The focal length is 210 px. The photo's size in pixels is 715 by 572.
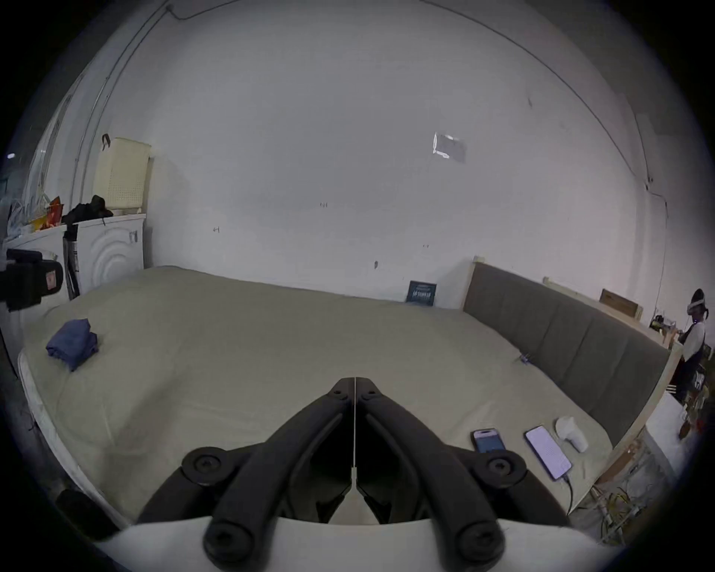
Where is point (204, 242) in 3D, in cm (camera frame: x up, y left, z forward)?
(27.5, 96.1, 109.0)

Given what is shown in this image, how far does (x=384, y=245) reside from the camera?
1175 millimetres

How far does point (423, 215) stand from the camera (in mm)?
1139

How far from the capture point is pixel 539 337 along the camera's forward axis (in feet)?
1.918

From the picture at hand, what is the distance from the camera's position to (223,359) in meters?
0.457

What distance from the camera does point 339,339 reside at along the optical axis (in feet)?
2.249

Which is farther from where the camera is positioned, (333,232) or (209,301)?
(333,232)

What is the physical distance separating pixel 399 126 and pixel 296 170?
0.647 meters

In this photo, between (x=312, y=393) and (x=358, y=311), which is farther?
(x=358, y=311)

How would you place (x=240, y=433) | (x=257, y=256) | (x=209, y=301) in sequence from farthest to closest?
(x=257, y=256), (x=209, y=301), (x=240, y=433)

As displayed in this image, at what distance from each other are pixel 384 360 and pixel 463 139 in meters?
1.349

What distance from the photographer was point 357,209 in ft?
3.649

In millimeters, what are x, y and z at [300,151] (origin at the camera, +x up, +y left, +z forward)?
(751, 316, 1000)

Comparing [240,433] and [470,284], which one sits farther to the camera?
[470,284]

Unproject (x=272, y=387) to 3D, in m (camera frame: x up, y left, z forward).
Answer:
(-0.227, 0.191, 0.418)

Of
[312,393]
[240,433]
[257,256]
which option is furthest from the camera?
[257,256]

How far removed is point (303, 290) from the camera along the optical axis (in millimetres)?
1112

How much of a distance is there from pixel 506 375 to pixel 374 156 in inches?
46.74

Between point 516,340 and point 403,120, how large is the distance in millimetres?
1287

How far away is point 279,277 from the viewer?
118.2 cm

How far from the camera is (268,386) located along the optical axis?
41.8 cm

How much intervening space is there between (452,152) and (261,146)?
3.723ft

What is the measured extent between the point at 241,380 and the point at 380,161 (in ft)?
3.873
